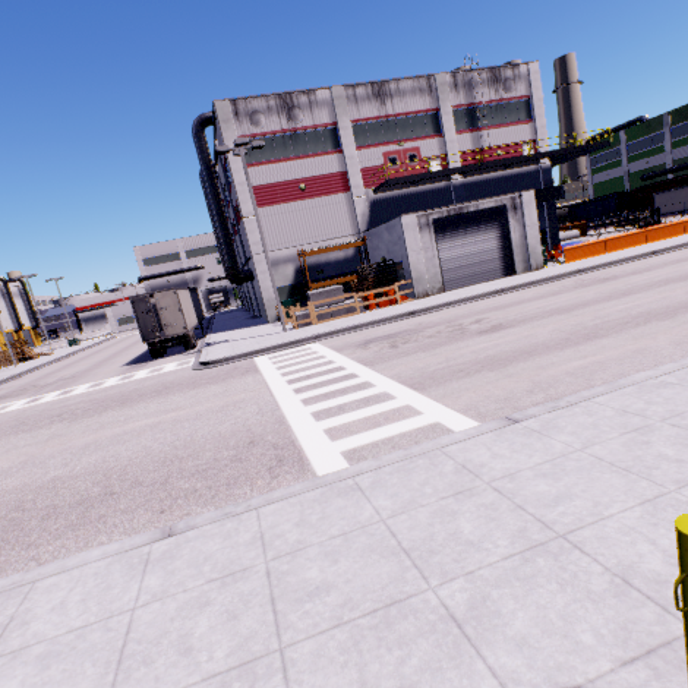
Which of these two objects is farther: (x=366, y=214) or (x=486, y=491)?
(x=366, y=214)

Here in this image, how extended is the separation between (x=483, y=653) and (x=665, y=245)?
31997mm

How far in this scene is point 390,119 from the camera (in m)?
34.7

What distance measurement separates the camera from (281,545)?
16.4 feet

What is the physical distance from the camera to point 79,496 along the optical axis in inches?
337

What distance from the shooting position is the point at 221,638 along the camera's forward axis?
382cm

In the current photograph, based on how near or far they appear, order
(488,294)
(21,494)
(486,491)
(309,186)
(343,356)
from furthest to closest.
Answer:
(309,186) > (488,294) > (343,356) > (21,494) > (486,491)

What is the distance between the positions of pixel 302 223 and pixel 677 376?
1149 inches

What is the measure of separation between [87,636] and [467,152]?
38.4 m

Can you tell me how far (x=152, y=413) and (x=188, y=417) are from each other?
2.15m

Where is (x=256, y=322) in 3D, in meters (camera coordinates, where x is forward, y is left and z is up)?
(37.23, 6.85, 1.64)

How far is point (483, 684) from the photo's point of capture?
290 cm

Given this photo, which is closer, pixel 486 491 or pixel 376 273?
pixel 486 491

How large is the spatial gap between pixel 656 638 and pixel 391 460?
150 inches

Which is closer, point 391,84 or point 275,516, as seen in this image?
point 275,516

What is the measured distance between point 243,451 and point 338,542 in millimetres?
4619

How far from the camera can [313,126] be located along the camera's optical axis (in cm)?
3331

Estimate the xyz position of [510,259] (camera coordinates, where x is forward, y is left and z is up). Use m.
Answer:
(29.62, -10.52, 5.29)

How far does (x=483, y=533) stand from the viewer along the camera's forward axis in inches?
175

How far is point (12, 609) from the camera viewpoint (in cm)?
494

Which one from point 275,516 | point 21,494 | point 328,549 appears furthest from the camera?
point 21,494

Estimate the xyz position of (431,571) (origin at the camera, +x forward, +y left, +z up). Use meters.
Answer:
(4.06, -0.77, -2.02)

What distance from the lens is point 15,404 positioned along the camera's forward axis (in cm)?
2264
